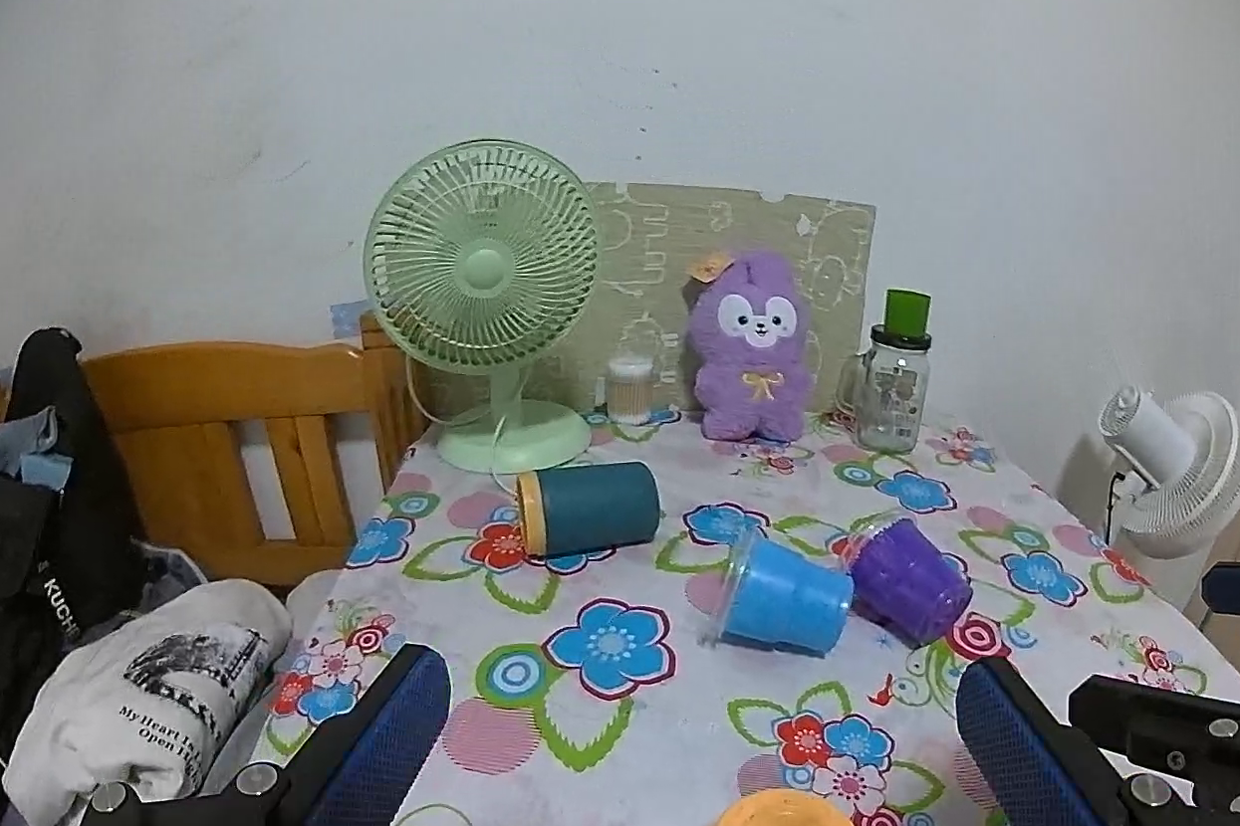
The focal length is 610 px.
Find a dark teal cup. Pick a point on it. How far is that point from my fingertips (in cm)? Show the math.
Where the fingertips would meet: at (697, 634), depth ≈ 13.1 cm
Dark teal cup: at (590, 508), depth ≈ 46.7 cm
Ahead = object depth − fingertip depth = 46.7 − 13.1 = 33.6 cm
Right of the fingertips ≈ -8.3 cm
Down from the fingertips ≈ -0.9 cm
Distance = √(ahead² + right² + down²) = √(33.6² + (-8.3)² + (-0.9)²) = 34.6 cm
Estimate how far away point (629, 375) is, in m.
0.717
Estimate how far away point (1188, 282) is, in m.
0.823
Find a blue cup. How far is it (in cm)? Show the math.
Position in the image: (784, 602)
Opposite edges: (726, 580), (850, 609)
Apparent size = √((850 − 726)² + (609 − 580)²) = 127 px
Physical size ≈ 8.0 cm
Depth = focal length × physical size ÷ apparent size = 610 × 8.0 ÷ 127 = 38.4 cm
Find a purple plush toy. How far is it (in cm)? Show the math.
Position in the image: (754, 353)
Opposite edges: (744, 254), (753, 441)
Apparent size = √((753 − 744)² + (441 − 254)²) = 187 px
Physical size ≈ 22.5 cm
Depth = focal length × physical size ÷ apparent size = 610 × 22.5 ÷ 187 = 73.4 cm
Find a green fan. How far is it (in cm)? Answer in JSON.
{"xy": [485, 299], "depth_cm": 48.9}
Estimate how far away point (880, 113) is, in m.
0.658
